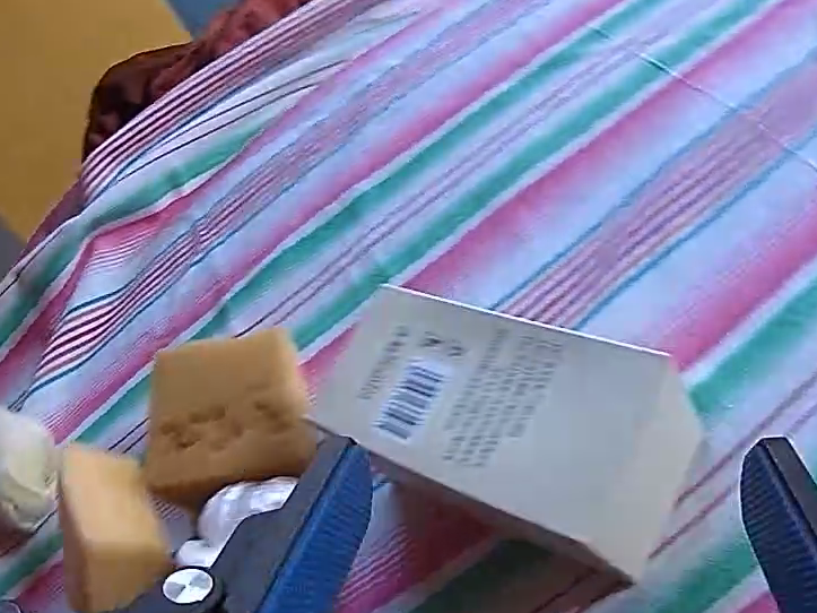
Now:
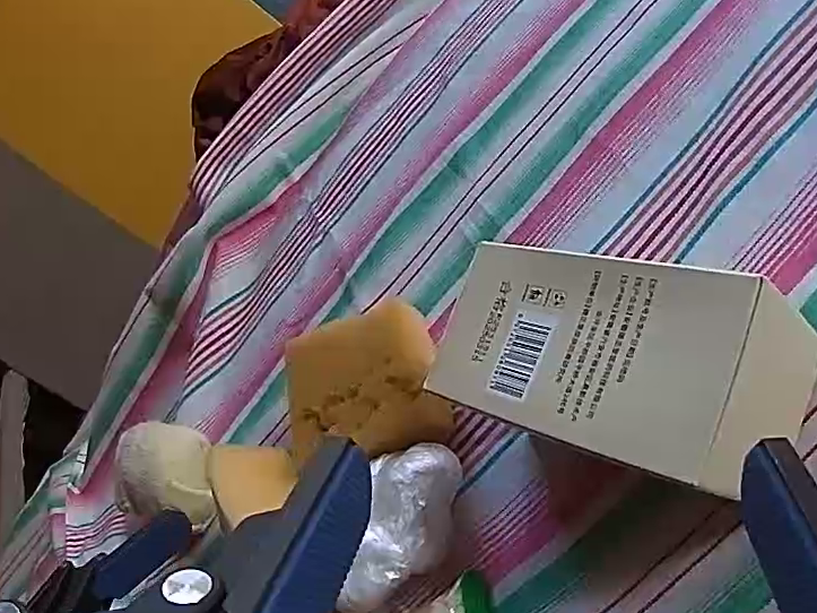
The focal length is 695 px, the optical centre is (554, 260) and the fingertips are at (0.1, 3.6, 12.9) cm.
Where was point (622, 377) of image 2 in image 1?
[517, 433]
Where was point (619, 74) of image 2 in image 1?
[532, 153]
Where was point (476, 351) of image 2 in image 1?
[364, 389]
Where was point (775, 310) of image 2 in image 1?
[675, 389]
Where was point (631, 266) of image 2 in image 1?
[536, 329]
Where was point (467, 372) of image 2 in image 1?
[353, 408]
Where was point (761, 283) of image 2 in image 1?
[667, 361]
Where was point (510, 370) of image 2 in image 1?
[398, 412]
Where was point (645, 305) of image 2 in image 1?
[548, 368]
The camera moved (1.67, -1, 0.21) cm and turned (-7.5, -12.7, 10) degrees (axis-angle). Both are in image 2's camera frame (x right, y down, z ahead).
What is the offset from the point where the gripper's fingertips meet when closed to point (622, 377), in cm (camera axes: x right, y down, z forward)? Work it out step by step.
Same point in image 1: (517, 433)
Lens distortion: small
Without the rotation = (517, 433) rotated by (7.5, 12.7, -10) degrees = (693, 331)
Disparity in x = 693 - 622 = 71 px
Pixels from centre = 693 - 554 = 139 px
Depth = (focal length × move right - pixels from centre × move ahead) / disparity = (695 × 1.67 - 139 × 0.21) / 71 = (1160.65 - 29.19) / 71 = 1131.46 / 71 = 15.9 cm
Right of the camera = (x - centre x) × depth / focal length = (622 - 554) × 15.9 / 695 = 1.6 cm
Down from the camera = (y - centre y) × depth / focal length = (377 - 260) × 15.9 / 695 = 2.7 cm
From the fingertips = (right, down, depth) - fingertips = (1.6, 2.7, 15.9) - (0.1, 3.6, 12.9) = (1.5, -0.9, 3.0) cm
Between the fingers? no
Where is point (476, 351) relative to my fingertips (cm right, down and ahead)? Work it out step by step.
Same point in image 1: (364, 389)
Lens distortion: too large to triangulate
Depth by eye ≈ 19.7 cm
Right of the camera = (x - centre x) × depth / focal length = (476 - 554) × 19.7 / 695 = -2.2 cm
Down from the camera = (y - centre y) × depth / focal length = (351 - 260) × 19.7 / 695 = 2.6 cm
From the fingertips = (right, down, depth) - fingertips = (-2.2, 2.6, 19.7) - (0.1, 3.6, 12.9) = (-2.3, -1.0, 6.8) cm
Between the fingers? no
